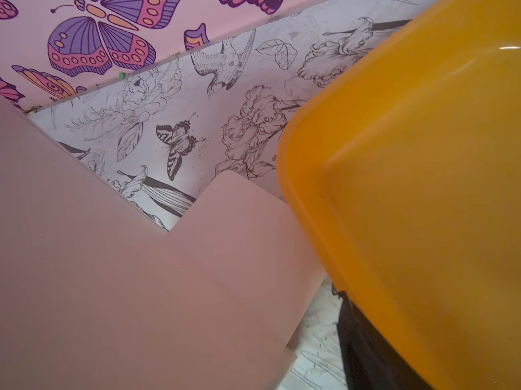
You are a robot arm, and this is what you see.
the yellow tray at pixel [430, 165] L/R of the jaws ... right
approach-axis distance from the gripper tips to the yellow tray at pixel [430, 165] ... 108 mm
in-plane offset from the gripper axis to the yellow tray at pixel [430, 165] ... 137 mm right, then 21 mm up
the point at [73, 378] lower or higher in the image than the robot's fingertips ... lower
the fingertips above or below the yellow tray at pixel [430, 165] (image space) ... below
